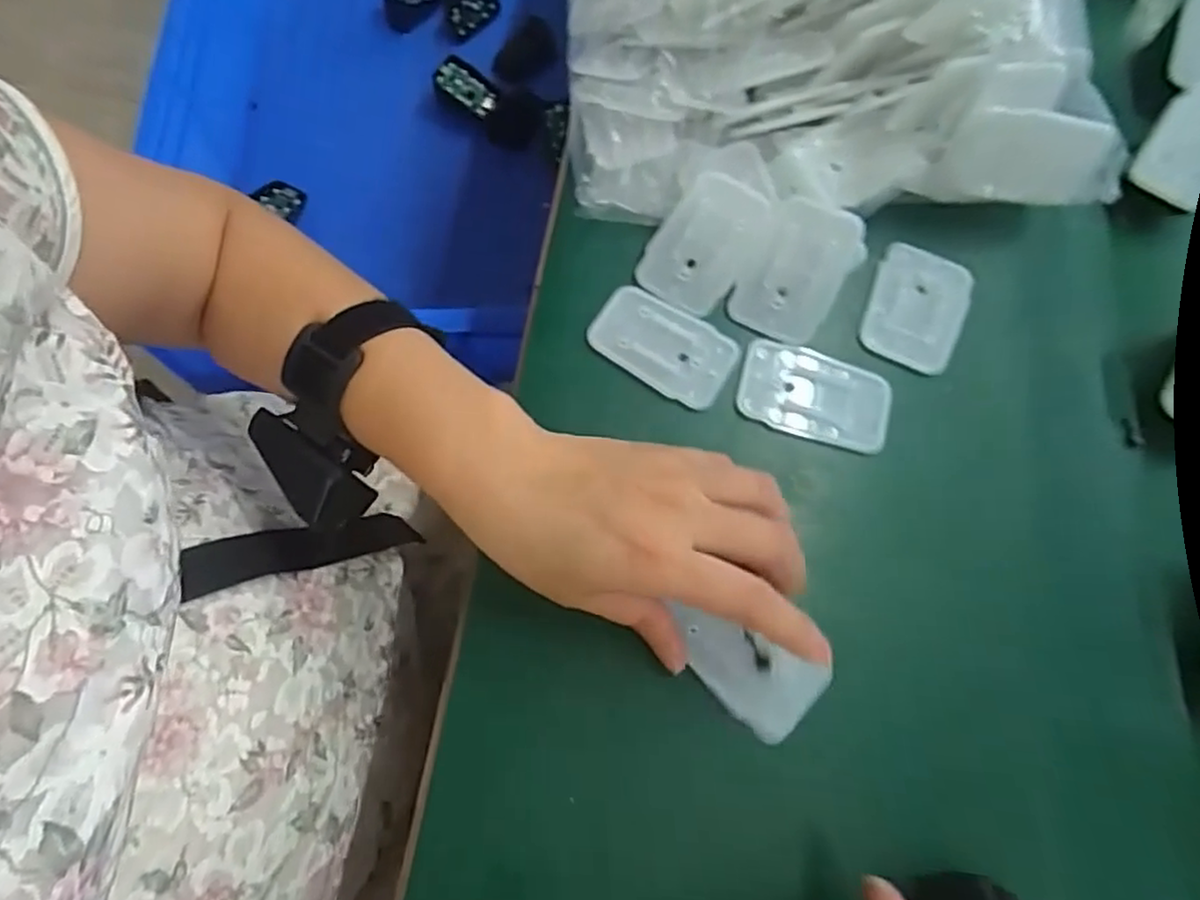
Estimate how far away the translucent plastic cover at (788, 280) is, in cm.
34.0
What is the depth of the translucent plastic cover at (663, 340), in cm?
34.3
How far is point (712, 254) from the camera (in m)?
0.345
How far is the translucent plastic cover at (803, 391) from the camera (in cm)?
33.2
